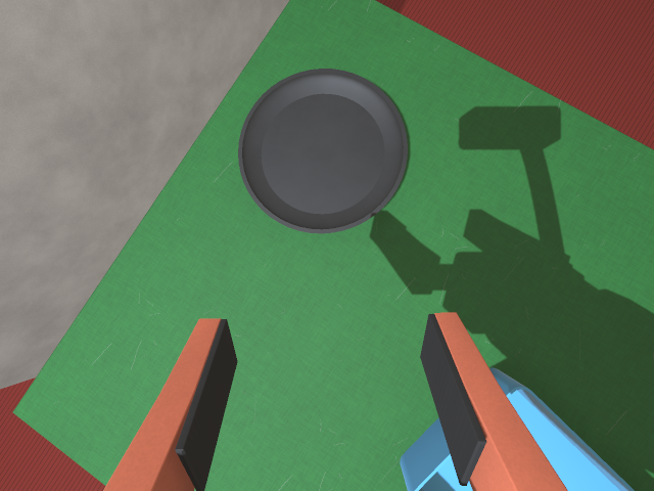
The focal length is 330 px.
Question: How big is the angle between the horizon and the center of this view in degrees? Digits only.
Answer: 84

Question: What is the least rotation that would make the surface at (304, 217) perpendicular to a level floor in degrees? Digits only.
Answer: 67

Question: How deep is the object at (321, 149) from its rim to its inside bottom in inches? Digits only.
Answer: 0.4

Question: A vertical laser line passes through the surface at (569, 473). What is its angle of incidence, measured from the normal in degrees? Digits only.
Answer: 0

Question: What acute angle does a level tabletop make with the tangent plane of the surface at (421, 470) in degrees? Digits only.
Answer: 90

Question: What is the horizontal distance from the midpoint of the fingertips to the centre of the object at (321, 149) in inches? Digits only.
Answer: 6.0

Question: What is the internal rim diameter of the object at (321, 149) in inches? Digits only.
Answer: 6.5

